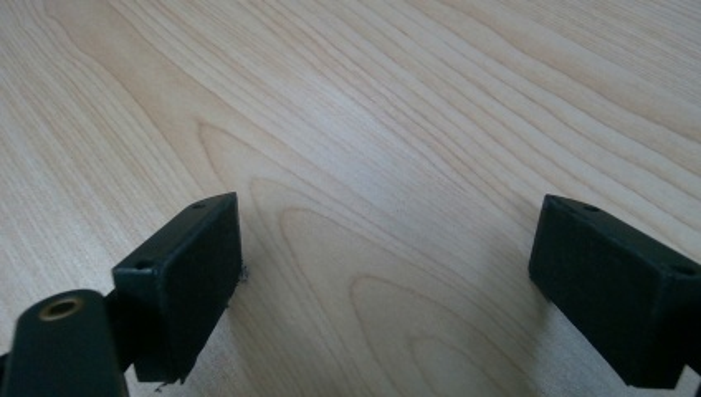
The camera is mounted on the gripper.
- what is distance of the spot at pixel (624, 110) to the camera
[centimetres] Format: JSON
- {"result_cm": 12.6}
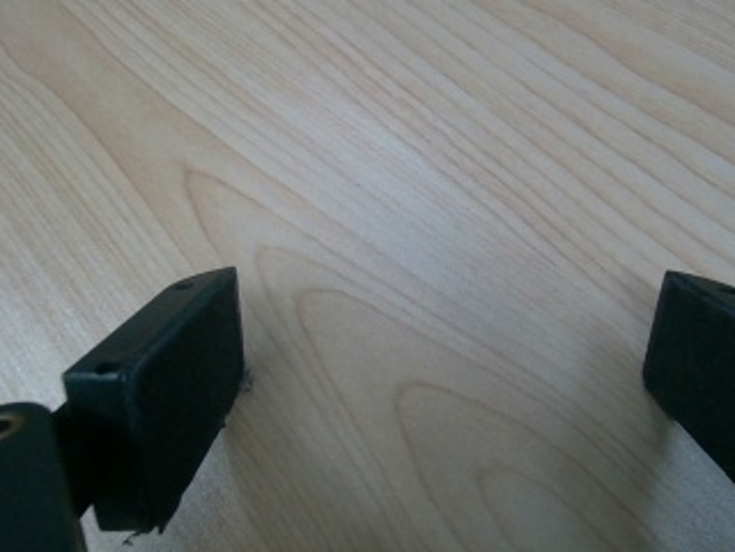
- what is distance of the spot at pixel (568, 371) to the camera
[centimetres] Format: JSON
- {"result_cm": 9.8}
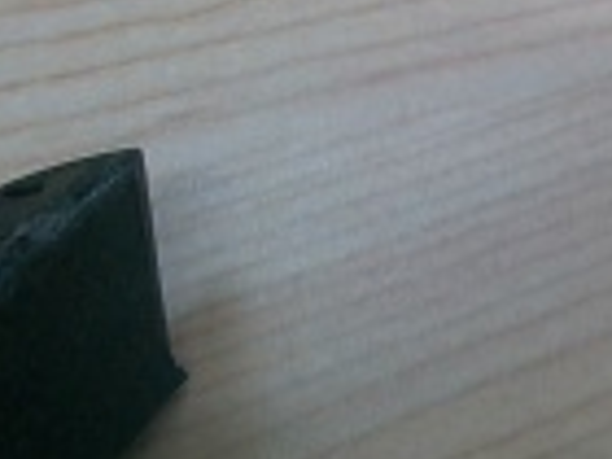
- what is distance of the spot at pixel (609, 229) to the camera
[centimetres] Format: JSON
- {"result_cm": 9.9}
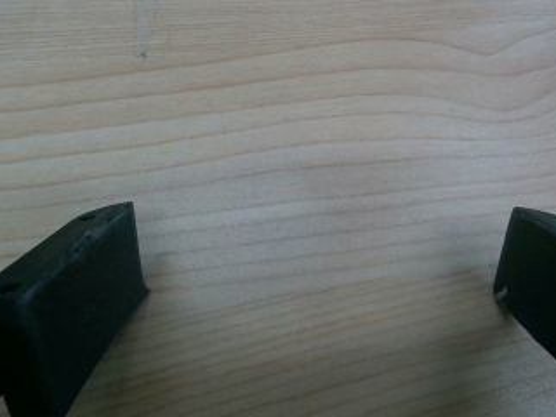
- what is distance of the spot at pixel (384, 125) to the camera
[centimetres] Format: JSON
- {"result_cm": 12.0}
